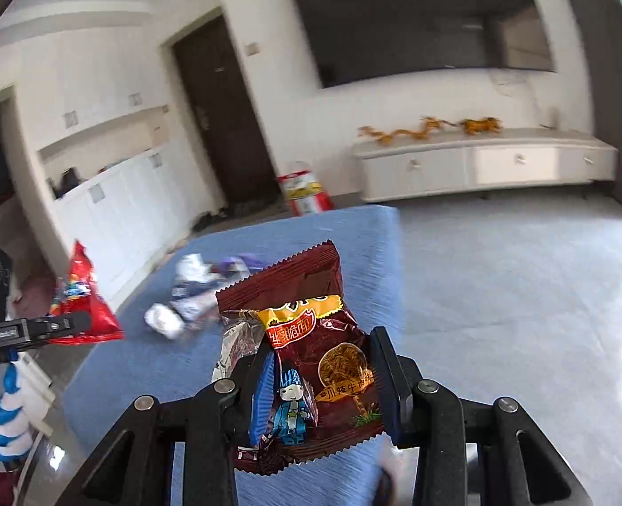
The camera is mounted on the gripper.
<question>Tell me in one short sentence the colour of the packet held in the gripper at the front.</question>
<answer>The packet is mostly dark brown.</answer>
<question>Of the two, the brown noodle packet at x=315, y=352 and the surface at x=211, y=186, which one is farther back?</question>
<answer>the surface at x=211, y=186</answer>
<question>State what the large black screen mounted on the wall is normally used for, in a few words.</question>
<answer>Watching programmes and videos</answer>
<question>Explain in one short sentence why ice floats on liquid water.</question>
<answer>Ice floats because it is less dense than liquid water.</answer>
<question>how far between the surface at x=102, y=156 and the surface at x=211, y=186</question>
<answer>1.21 m</answer>
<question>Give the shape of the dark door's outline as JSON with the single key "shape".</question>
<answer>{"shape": "rectangle"}</answer>
